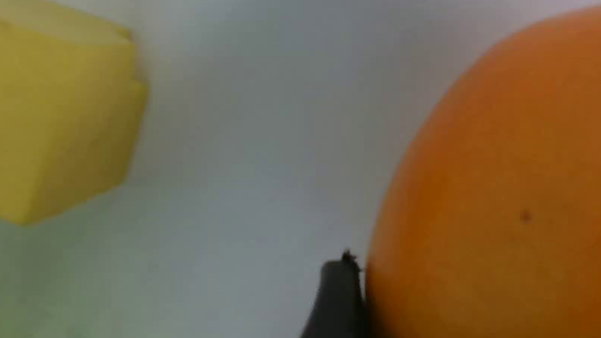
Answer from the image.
Prompt: Between point column 125, row 246 and the mango at pixel column 560, row 203, what's the distance?
Response: Somewhere around 12.0 centimetres.

Prompt: Camera-to-mango at pixel column 560, row 203 range?
Response: That's 7.8 centimetres.

Prompt: How far off is point column 492, row 174 from whoever took this picture?
Response: Roughly 8.4 centimetres from the viewpoint.

